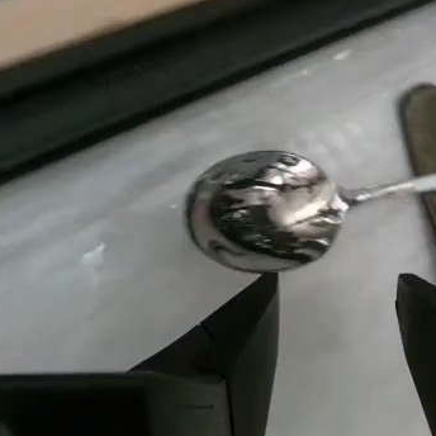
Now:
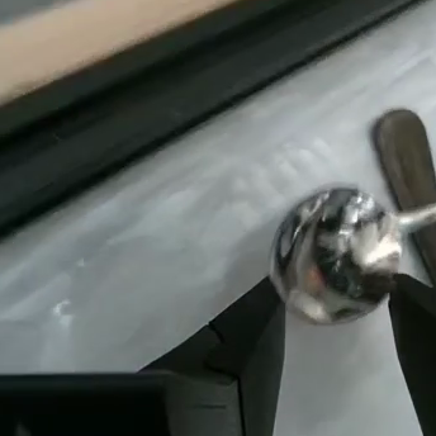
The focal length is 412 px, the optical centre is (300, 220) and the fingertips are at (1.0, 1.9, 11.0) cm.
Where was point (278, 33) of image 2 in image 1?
[327, 2]
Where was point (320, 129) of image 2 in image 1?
[350, 96]
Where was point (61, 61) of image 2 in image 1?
[137, 9]
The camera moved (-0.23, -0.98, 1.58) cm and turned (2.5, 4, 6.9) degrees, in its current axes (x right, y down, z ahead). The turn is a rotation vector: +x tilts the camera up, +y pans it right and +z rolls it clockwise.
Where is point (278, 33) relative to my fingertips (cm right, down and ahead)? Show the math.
In image 1: (327, 2)
Lens distortion: small
With the camera's turn undone = (327, 2) rotated by (-2.5, -4, -6.9) degrees = (273, 25)
Shift in y = 25 − 33 = -8 px, too small to triangulate
Depth by eye ≈ 11.4 cm
Right of the camera = (x − centre x) × depth ÷ focal length = (278 − 300) × 11.4 ÷ 412 = -0.6 cm
Down from the camera = (y − centre y) × depth ÷ focal length = (33 − 220) × 11.4 ÷ 412 = -5.2 cm
Offset = (right, down, depth) − fingertips = (-0.6, -5.2, 11.4) − (1.0, 1.9, 11.0) = (-1.6, -7.1, 0.4) cm
Between the fingers? no
